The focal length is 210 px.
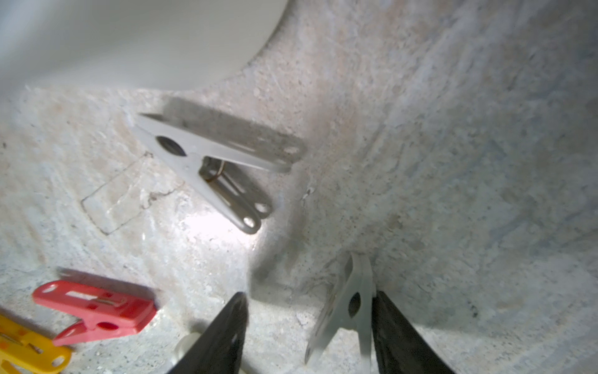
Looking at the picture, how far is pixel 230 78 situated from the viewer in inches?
3.04

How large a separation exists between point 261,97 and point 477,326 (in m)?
0.132

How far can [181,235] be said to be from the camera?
0.097m

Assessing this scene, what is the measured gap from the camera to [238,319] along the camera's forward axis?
8.6 cm

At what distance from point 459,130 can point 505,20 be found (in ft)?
0.107

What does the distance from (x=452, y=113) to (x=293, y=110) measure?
5.6 centimetres

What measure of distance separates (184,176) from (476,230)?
0.116 m

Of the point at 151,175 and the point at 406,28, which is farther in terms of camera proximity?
the point at 151,175

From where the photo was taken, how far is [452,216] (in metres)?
0.084

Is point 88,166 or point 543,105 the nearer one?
point 543,105

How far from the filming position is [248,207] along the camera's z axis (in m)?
0.087

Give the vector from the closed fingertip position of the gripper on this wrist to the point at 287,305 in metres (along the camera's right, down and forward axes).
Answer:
(-0.008, 0.003, 0.006)

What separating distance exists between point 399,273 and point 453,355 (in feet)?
0.166

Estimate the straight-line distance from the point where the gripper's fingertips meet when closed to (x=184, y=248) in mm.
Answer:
61

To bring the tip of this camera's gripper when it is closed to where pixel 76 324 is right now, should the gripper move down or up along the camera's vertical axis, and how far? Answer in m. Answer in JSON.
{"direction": "down", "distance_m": 0.019}

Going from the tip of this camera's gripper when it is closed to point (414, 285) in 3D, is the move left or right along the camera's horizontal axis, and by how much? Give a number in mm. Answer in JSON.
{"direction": "right", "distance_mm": 48}

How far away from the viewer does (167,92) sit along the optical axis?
8.1 cm

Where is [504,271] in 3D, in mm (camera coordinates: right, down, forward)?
(84, 34, 87)

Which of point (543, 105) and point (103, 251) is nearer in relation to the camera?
point (543, 105)

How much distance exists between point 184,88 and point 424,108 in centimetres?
8.8

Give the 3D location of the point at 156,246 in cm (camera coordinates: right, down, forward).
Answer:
(-7.0, 2.7, 10.0)

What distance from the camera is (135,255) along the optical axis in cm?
10.2

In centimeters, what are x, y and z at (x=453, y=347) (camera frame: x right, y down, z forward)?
(7.0, 7.1, 9.9)

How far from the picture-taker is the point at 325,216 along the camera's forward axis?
8.8 centimetres

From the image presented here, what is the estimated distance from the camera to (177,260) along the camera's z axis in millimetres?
101
